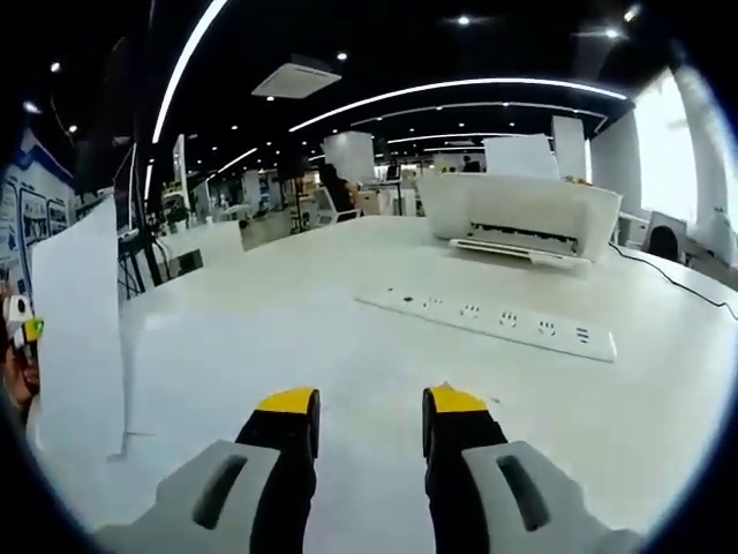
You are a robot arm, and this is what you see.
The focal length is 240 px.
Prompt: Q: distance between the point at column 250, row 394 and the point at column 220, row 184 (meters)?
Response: ~5.57 metres

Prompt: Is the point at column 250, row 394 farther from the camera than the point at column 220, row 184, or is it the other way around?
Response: the point at column 220, row 184

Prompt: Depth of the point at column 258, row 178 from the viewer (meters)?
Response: ~4.35 metres

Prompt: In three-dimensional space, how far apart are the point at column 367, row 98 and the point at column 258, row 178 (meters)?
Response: ~2.68 metres

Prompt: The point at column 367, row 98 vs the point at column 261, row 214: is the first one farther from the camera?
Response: no

